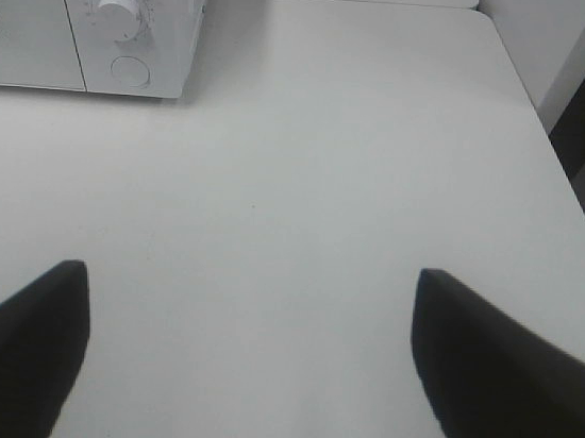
Query: Suppose the knob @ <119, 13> were carried across to the other side of the gripper. Would the gripper then be to the right of it, as the camera sees it?
Result: no
Query: If the gripper is at the image centre, which way, left or right, must it move in the image to reach the knob?
Result: left
Query: Do you disagree or agree: the gripper isn't to the left of the button @ <131, 71> in the wrist camera image.
Result: agree
